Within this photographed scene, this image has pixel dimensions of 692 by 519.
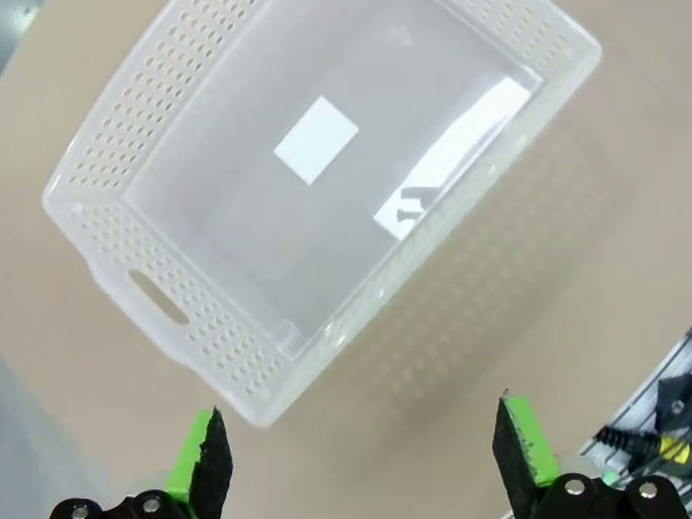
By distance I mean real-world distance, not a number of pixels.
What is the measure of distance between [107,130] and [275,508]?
1.035 ft

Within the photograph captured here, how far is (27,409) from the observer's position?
5.013 ft

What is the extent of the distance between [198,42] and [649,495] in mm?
330

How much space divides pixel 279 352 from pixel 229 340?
4.3 centimetres

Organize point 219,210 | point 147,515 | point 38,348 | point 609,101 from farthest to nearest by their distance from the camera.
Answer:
point 38,348
point 219,210
point 609,101
point 147,515

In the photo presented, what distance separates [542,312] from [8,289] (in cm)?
45.9

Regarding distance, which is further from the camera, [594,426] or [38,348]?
[38,348]

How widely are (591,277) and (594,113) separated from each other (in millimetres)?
109

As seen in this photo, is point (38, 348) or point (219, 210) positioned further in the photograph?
point (38, 348)

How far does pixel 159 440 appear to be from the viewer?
1.236 feet

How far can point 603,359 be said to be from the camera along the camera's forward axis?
0.304 meters

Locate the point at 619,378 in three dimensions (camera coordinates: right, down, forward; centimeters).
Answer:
(19.4, 8.4, 30.3)

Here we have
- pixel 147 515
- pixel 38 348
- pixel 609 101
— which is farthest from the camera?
pixel 38 348

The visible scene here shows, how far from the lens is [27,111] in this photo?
358 mm

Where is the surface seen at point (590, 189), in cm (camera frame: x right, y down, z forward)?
(16.0, -4.7, 29.2)

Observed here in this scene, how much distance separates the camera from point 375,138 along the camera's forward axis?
0.314 meters

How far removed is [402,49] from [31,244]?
349 mm

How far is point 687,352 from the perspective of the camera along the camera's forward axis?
0.409 m

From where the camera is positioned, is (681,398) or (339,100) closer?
(339,100)

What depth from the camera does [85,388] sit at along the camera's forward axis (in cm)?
38.5

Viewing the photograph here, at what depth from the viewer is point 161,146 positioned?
0.342 metres

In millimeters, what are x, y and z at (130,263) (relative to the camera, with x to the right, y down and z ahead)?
(-142, 2, 301)

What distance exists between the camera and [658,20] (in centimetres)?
26.6
